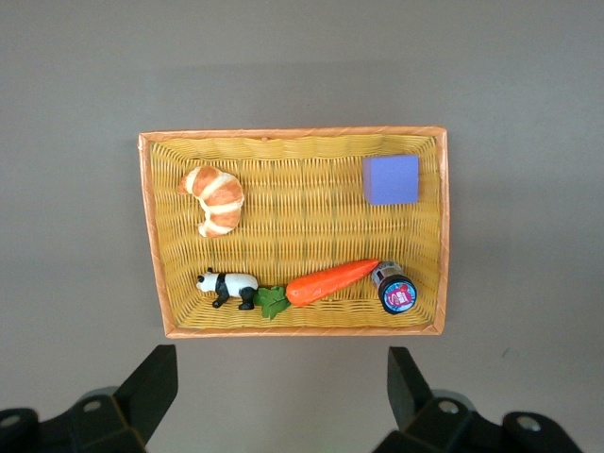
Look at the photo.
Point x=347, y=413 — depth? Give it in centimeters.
61.1 centimeters
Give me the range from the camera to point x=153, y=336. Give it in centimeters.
58.5 centimeters
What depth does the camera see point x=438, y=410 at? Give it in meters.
0.106 meters
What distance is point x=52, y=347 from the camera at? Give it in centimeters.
58.9 centimeters
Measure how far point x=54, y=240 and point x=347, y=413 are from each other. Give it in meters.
0.544 meters
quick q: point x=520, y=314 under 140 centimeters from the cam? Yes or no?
Yes
